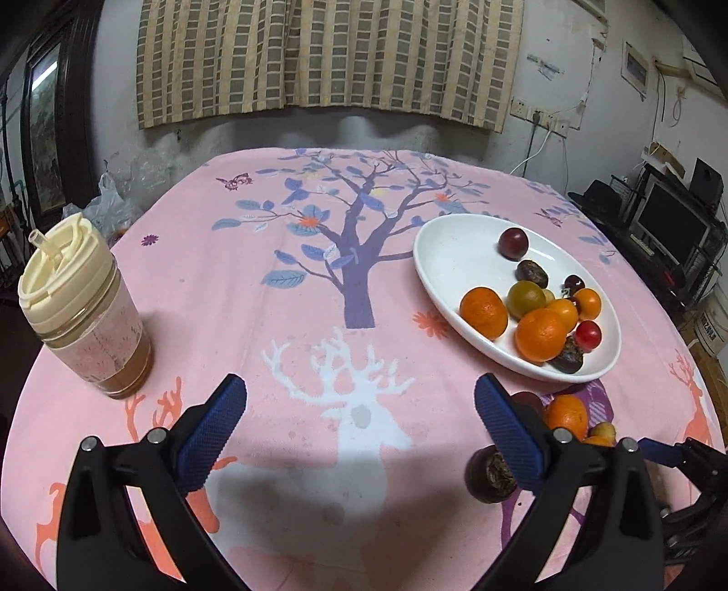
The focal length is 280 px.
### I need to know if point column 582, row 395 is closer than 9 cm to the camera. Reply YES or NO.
NO.

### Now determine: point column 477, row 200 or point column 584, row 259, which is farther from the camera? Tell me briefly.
Point column 477, row 200 is the farther one.

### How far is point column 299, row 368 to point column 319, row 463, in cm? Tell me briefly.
Around 7.0 cm.

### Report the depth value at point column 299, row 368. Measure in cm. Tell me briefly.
About 19.3 cm.

